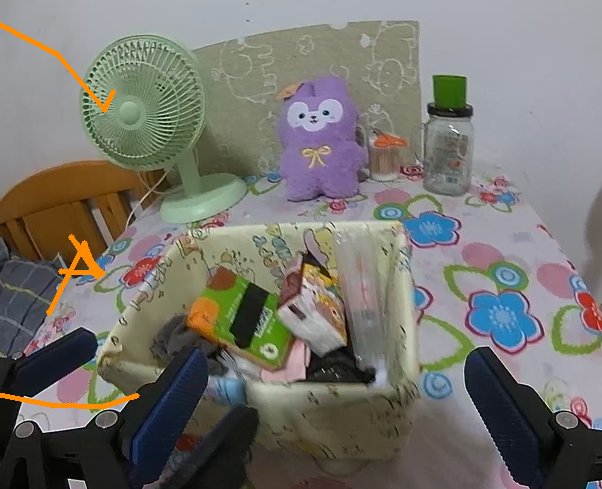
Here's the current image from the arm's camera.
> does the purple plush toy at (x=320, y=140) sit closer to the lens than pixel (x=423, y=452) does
Nope.
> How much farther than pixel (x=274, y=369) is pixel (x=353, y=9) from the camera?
245 mm.
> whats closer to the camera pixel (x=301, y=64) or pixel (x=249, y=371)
Pixel (x=249, y=371).
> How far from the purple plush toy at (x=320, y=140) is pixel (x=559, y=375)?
442 mm.
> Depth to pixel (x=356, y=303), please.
222 mm.
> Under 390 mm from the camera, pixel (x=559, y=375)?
Yep.
